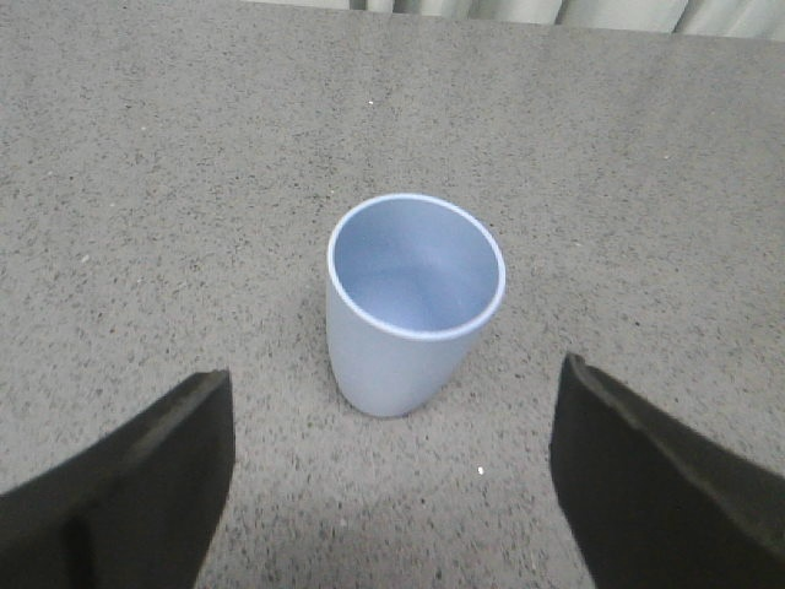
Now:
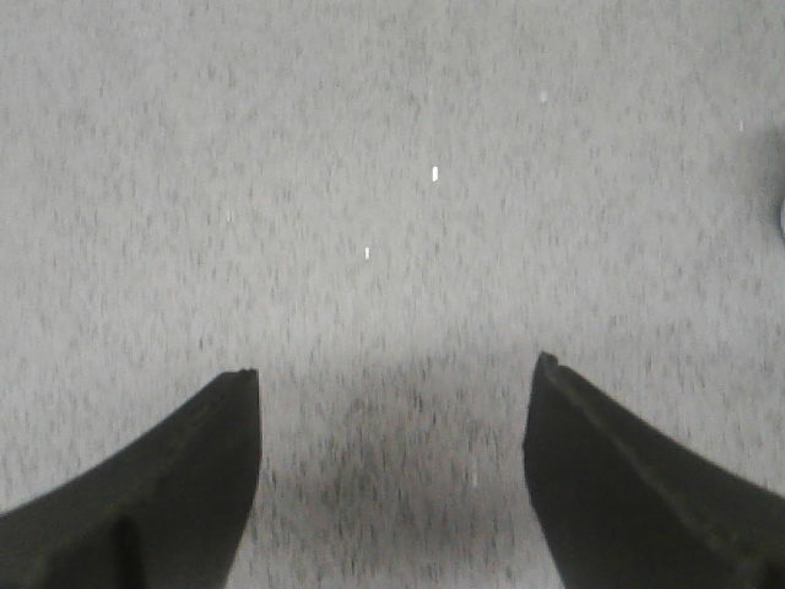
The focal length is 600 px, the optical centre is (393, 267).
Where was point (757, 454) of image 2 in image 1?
hidden
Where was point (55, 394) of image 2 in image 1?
out of view
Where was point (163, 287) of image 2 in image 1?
[60, 338]
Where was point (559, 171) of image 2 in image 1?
hidden
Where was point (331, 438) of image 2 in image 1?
hidden
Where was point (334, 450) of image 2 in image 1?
hidden
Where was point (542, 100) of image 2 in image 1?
hidden
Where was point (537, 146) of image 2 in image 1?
hidden
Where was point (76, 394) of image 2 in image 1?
out of view
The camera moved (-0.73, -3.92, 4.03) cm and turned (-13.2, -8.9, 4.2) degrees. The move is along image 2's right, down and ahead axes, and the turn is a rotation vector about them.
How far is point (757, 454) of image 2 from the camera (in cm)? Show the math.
Match in image 1: hidden, so can't triangulate
Estimated depth ≈ 26.9 cm
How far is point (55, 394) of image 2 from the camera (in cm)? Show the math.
Match in image 1: out of view, so can't triangulate
Estimated depth ≈ 28.3 cm
